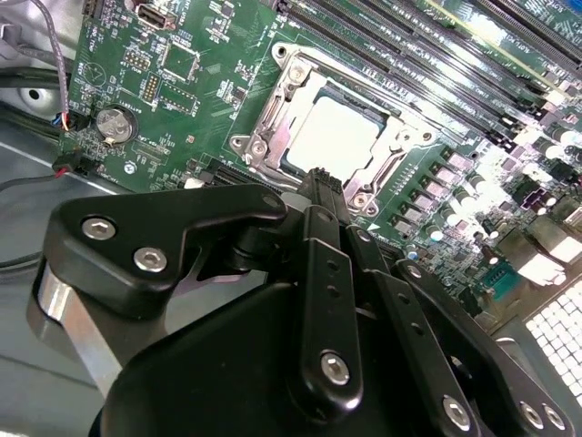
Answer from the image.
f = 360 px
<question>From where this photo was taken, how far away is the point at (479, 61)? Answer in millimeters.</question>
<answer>The point at (479, 61) sits about 183 mm away.</answer>
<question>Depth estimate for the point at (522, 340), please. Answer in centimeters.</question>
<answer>It's roughly 22.5 cm from the lens.</answer>
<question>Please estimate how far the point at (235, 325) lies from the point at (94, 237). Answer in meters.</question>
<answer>approx 0.033 m</answer>
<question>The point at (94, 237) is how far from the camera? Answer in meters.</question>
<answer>0.071 m, roughly.</answer>
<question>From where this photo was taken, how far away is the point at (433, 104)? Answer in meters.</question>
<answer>0.194 m or so.</answer>
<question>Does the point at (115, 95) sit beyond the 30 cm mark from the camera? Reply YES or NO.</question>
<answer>NO</answer>
